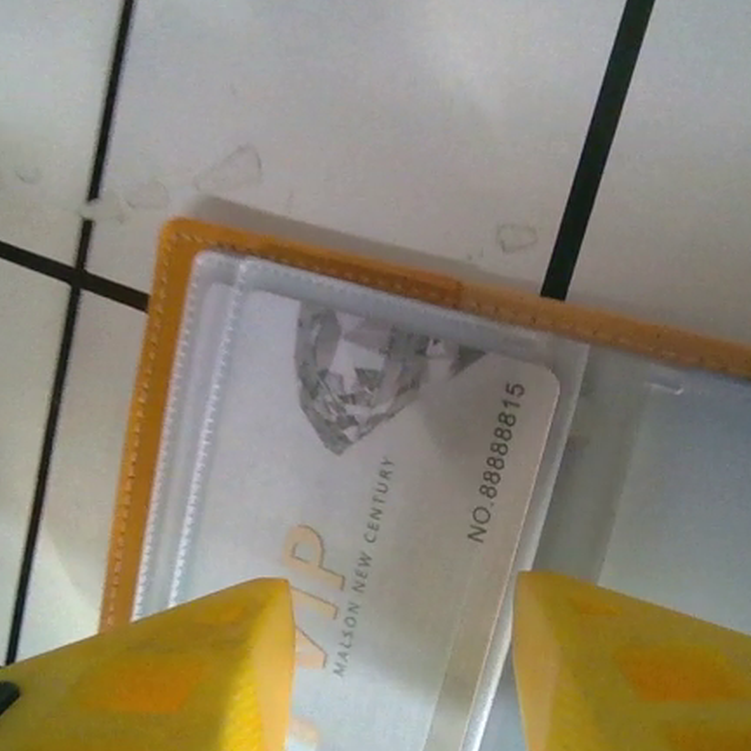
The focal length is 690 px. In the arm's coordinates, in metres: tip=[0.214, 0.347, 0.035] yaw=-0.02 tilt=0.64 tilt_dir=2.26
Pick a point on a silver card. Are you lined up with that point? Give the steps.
Silver card: pixel (405, 494)
Spot straight below the gripper: (436, 585)
Gap right in the picture ≈ -0.004 m
Gap up in the picture ≈ 0.014 m
Picture right, in the arm's axes = (cos(yaw), sin(yaw)) = (cos(-0.02), sin(-0.02)) = (1.000, -0.020)
Picture up, in the arm's axes = (-sin(yaw), cos(yaw)) = (0.020, 1.000)
Move = gap right · picture right + gap up · picture up = -0.004 · (1.000, -0.020) + 0.014 · (0.020, 1.000) = (-0.004, 0.014) m
Target = tip + move = (0.214, 0.347) + (-0.004, 0.014) = (0.210, 0.361) m
Distance to move = √((-0.004)² + 0.014²) = 0.015 m
Lined up (within 0.02 m)? 0.015 < 0.02, so yes
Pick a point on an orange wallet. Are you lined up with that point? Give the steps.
Orange wallet: pixel (160, 458)
Spot straight below the gripper: (436, 585)
Gap right in the picture ≈ -0.060 m
Gap up in the picture ≈ 0.016 m
Picture right, in the arm's axes = (cos(yaw), sin(yaw)) = (cos(-0.02), sin(-0.02)) = (1.000, -0.020)
Picture up, in the arm's axes = (-sin(yaw), cos(yaw)) = (0.020, 1.000)
Move = gap right · picture right + gap up · picture up = -0.060 · (1.000, -0.020) + 0.016 · (0.020, 1.000) = (-0.060, 0.017) m
Target = tip + move = (0.214, 0.347) + (-0.060, 0.017) = (0.154, 0.364) m
Distance to move = √((-0.060)² + 0.017²) = 0.062 m
Lined up (within 0.02 m)? 0.062 ≥ 0.02, so no
